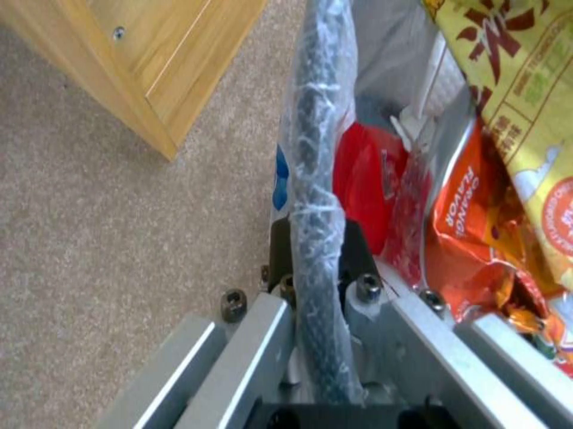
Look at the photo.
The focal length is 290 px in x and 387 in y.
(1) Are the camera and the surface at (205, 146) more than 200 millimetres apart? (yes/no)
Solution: yes
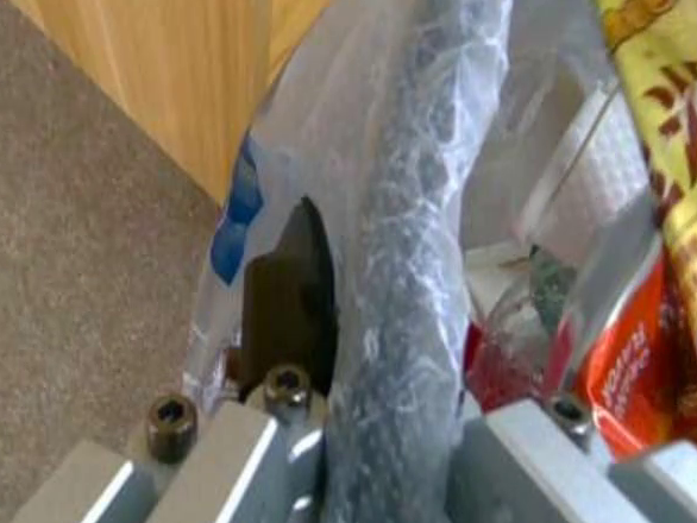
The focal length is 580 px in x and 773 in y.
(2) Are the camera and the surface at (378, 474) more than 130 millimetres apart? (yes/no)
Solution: no
